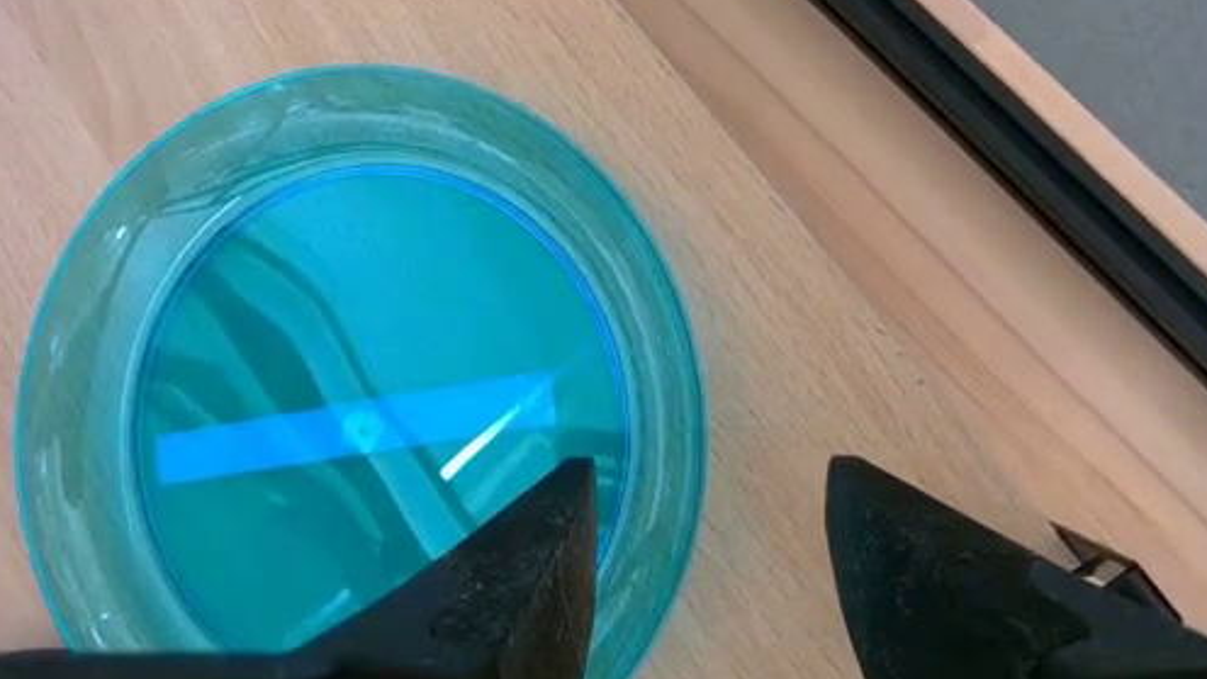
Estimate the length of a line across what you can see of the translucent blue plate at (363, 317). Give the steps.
True span ~ 15.3 cm
Opposite edges: (35, 328), (704, 426)
Apparent span = sqrt((704 - 35)**2 + (426 - 328)**2) = 676 px
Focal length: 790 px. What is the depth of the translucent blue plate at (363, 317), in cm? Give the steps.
Depth = focal length * true span / apparent span = 790 * 15.3 / 676 = 17.9 cm
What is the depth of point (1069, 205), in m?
0.28
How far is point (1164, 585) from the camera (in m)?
0.28
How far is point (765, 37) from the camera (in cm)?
31.9
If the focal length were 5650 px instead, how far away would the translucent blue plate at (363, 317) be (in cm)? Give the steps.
Depth = focal length * true span / apparent span = 5650 * 15.3 / 676 = 127.9 cm
